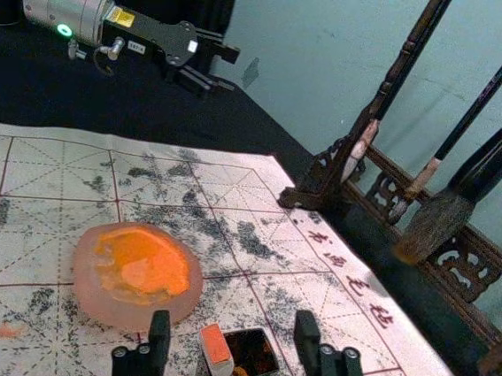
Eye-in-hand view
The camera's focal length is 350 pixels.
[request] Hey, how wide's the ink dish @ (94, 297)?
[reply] approx. 9.1 centimeters
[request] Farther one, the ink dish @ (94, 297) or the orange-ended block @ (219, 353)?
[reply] the ink dish
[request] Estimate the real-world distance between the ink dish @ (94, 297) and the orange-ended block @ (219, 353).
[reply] approx. 10.9 centimeters
